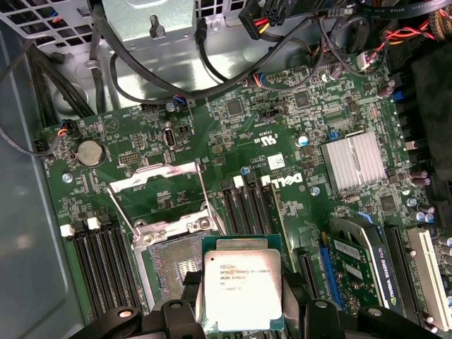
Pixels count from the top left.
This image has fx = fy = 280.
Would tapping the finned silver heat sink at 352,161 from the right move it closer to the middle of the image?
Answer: yes
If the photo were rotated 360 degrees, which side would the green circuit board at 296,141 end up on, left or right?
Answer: right
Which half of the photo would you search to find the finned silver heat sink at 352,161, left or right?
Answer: right
